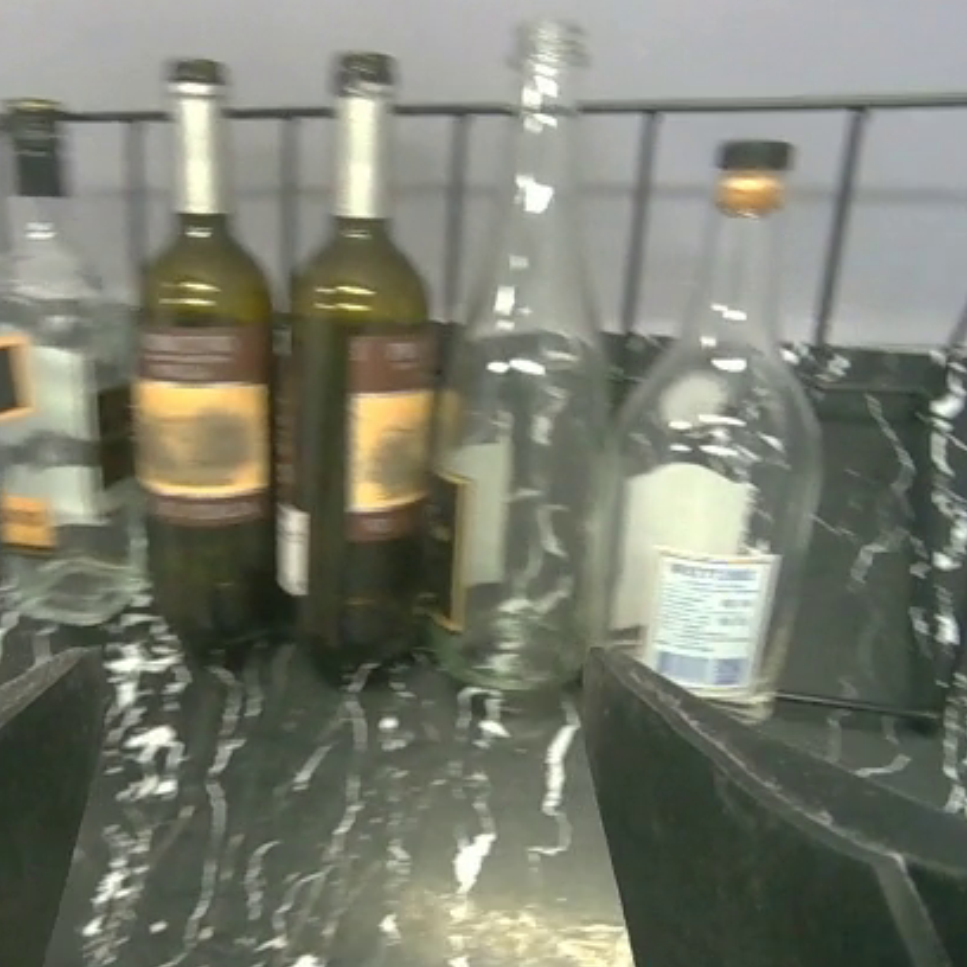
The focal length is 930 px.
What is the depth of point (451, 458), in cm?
44.4
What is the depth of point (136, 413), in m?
0.488
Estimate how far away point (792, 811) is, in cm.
8.3
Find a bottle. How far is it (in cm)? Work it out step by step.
Location: (524, 396)
Opposite edges: (494, 685), (564, 25)
Size in pixels = √((564 - 494)² + (685 - 25)²) = 664 px
True size ≈ 30.7 cm
Depth = focal length × true size / size in pixels = 930 × 30.7 / 664 = 43.0 cm
